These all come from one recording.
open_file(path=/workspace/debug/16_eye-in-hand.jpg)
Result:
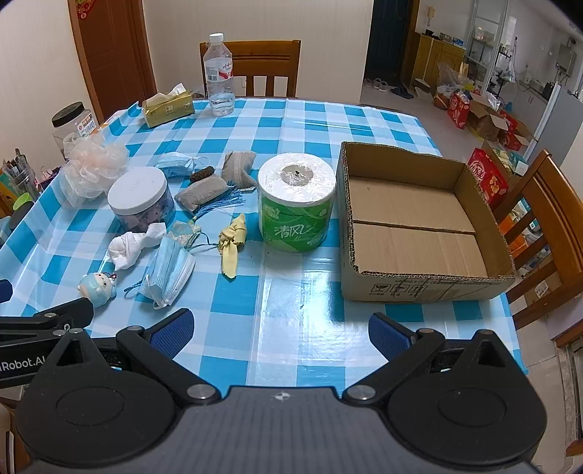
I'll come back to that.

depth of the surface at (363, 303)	33.4 centimetres
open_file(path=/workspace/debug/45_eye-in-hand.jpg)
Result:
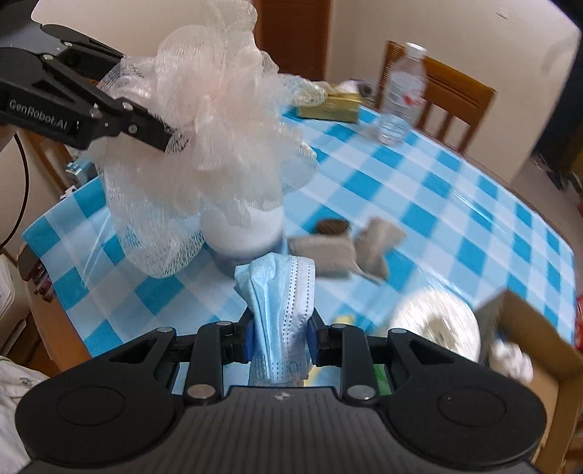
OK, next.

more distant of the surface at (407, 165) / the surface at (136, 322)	The surface at (407, 165)
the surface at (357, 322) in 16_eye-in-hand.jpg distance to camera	31.9 centimetres
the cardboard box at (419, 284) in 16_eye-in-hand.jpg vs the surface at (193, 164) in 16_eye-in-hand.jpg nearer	The cardboard box at (419, 284) in 16_eye-in-hand.jpg
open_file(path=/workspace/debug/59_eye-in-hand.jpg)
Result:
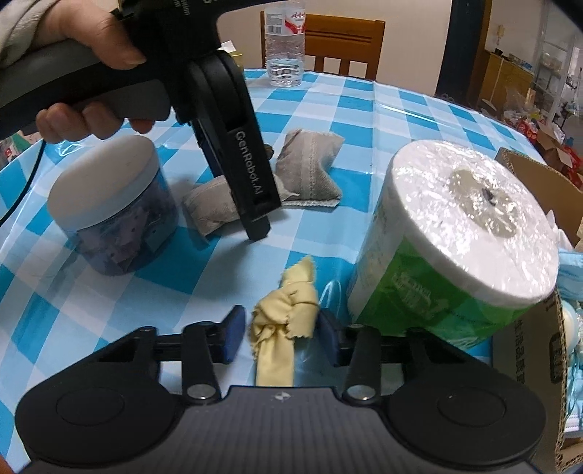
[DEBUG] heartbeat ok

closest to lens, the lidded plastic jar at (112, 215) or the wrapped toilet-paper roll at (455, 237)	The wrapped toilet-paper roll
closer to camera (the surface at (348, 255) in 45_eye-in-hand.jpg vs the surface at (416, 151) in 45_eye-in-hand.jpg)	The surface at (348, 255) in 45_eye-in-hand.jpg
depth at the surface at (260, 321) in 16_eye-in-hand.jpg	31.8 centimetres
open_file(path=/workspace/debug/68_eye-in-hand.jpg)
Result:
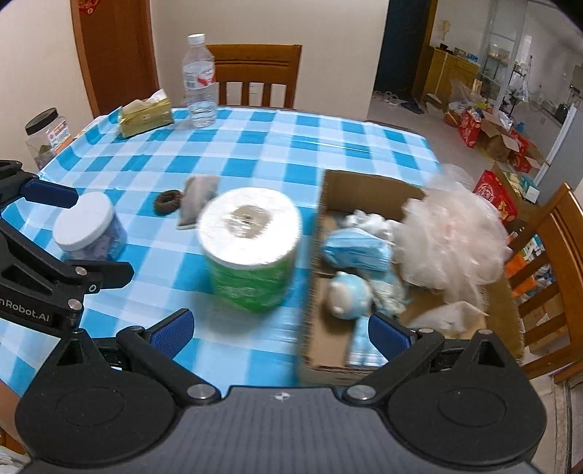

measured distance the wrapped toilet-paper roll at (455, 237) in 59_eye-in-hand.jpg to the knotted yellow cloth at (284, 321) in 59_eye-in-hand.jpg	9.9 centimetres
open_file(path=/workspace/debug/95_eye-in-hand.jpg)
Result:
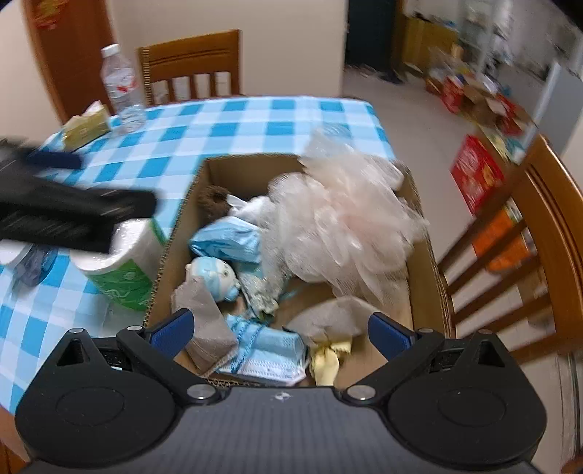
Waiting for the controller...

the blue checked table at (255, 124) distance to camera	50.0 centimetres
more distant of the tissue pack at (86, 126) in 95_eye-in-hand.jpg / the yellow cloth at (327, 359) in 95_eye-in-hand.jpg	The tissue pack
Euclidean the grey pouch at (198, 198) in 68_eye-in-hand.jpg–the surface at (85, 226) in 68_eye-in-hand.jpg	16.6 centimetres
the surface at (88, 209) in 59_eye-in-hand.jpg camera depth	13.6 centimetres
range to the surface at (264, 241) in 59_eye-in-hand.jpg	20.8 centimetres
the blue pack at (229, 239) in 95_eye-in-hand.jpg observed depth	25.6 centimetres
